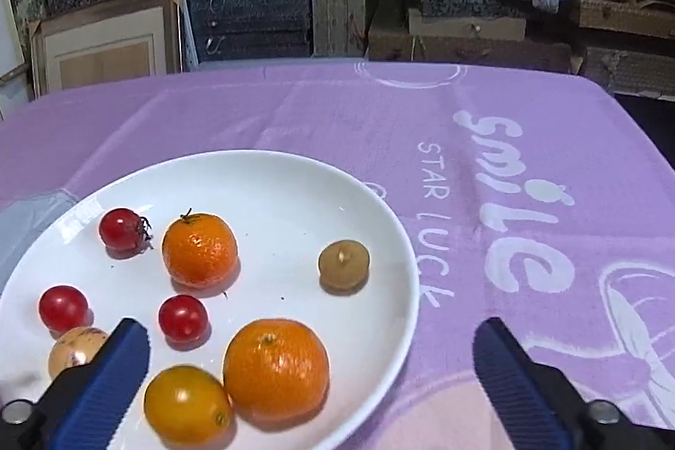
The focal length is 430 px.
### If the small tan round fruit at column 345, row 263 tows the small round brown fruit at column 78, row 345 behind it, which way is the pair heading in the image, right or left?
right

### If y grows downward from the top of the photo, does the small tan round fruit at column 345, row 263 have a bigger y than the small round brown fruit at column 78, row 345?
no

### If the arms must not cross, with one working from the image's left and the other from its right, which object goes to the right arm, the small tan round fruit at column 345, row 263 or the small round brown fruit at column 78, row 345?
the small tan round fruit

